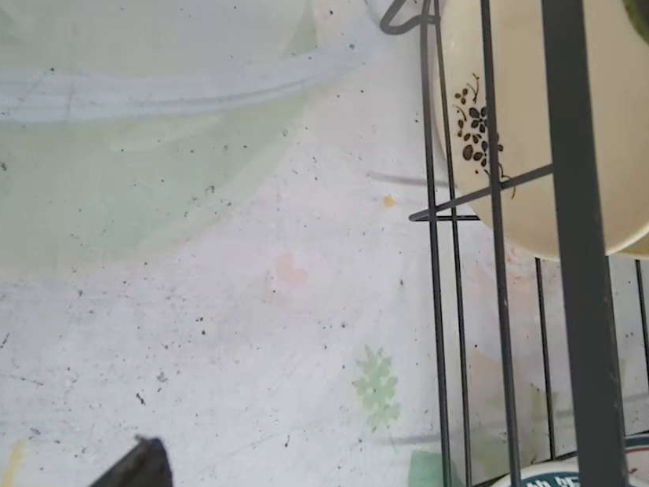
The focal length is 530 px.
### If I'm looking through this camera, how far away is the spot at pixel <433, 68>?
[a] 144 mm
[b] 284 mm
[b] 284 mm

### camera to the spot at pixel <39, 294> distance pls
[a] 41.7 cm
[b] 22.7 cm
[b] 22.7 cm

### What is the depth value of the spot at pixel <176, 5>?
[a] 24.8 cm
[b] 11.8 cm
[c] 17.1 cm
[a] 24.8 cm

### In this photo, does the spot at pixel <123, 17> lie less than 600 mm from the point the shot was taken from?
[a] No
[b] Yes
[b] Yes

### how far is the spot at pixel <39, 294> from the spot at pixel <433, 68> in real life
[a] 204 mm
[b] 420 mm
[a] 204 mm

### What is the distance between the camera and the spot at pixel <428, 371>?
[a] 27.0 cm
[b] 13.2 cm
[a] 27.0 cm

